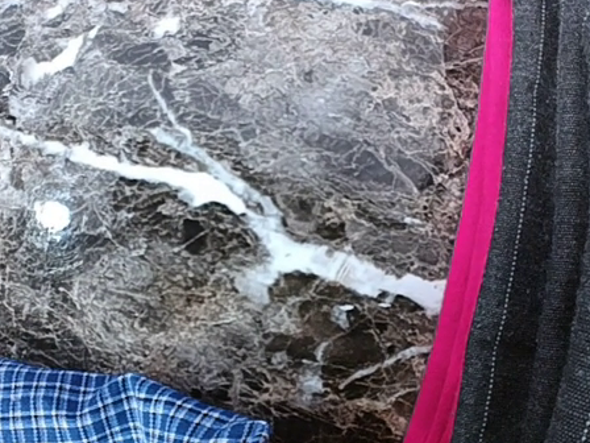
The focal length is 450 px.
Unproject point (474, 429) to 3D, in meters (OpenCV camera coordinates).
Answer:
(0.040, 0.044, 0.085)

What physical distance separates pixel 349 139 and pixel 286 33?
38mm

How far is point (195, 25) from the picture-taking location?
0.422ft

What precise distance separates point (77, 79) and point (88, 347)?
8.4 centimetres

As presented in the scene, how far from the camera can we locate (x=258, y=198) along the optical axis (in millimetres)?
125

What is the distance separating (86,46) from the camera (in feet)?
0.422

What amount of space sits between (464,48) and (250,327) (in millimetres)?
106

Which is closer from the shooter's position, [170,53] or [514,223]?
[514,223]

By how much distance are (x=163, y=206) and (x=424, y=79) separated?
3.35 inches

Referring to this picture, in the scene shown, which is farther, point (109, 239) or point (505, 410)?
point (109, 239)

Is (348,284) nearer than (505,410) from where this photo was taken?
No

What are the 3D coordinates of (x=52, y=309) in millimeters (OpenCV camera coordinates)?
(-74, 27, 123)

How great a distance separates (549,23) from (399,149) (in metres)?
0.055

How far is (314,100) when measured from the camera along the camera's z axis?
0.127 meters

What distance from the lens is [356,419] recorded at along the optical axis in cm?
12.1

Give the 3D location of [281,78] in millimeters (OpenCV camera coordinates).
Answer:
(-4, -42, 127)

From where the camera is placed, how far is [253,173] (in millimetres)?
125

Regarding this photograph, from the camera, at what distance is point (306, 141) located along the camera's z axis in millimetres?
126

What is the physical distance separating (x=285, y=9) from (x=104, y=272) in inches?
3.79

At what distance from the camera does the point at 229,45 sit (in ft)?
0.420

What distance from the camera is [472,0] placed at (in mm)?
129
